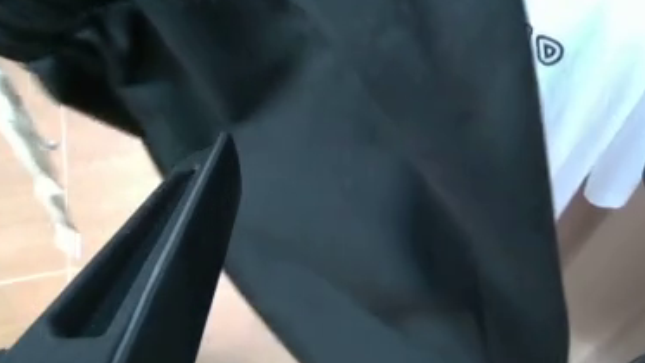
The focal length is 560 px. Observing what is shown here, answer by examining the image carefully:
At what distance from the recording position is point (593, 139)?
0.626 metres

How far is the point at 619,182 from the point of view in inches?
24.63

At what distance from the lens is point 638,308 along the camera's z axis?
71.7 cm

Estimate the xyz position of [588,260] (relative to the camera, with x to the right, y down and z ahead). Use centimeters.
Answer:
(41.2, 12.2, 81.7)

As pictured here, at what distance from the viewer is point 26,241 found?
1.350m

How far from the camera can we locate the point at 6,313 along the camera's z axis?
1.249 metres

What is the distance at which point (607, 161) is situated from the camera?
2.063ft

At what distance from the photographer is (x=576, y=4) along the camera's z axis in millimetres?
563

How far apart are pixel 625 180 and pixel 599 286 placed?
9.77 inches

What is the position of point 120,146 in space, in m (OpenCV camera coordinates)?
(-0.521, -0.093, 1.546)

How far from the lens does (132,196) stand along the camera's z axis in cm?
145.9

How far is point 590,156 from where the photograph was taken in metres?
0.638

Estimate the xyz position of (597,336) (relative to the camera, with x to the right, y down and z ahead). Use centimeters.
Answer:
(43.4, 24.5, 82.9)
